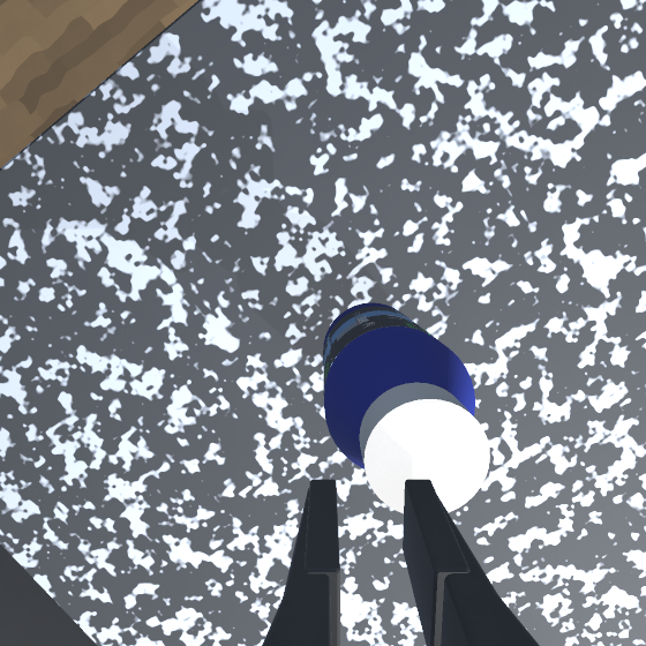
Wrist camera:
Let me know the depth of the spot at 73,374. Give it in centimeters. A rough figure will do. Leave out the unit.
22
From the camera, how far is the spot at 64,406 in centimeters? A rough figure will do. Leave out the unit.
22
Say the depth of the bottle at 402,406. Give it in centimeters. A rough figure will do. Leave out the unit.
10
